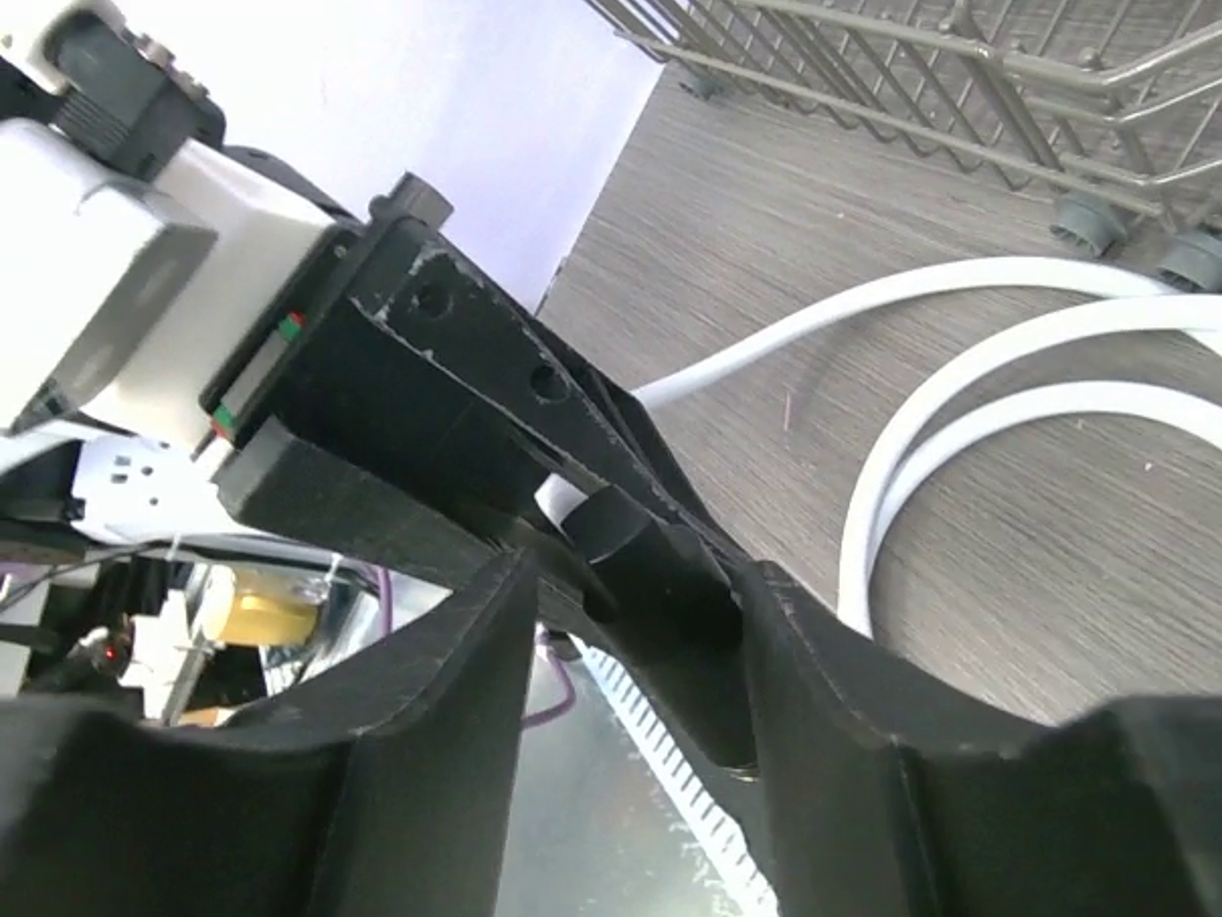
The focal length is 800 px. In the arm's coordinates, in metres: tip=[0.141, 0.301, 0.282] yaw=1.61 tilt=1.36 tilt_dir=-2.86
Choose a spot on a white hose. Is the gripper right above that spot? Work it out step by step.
White hose: at (1194, 312)
Spot straight below the gripper: (732, 601)
Gap right in the image ≈ 0.060 m
Gap up in the image ≈ 0.138 m
Image right, in the arm's axes = (cos(yaw), sin(yaw)) = (cos(1.61), sin(1.61)) = (-0.039, 0.999)
Image up, in the arm's axes = (-sin(yaw), cos(yaw)) = (-0.999, -0.039)
Move = gap right × image right + gap up × image up = 0.060 × (-0.039, 0.999) + 0.138 × (-0.999, -0.039) = (-0.140, 0.055) m
Goal = tip + move = (0.141, 0.301) + (-0.140, 0.055) = (0.001, 0.356) m
Distance to move = √((-0.140)² + 0.055²) = 0.150 m
Lined up (within 0.02 m)? 0.150 ≥ 0.02, so no
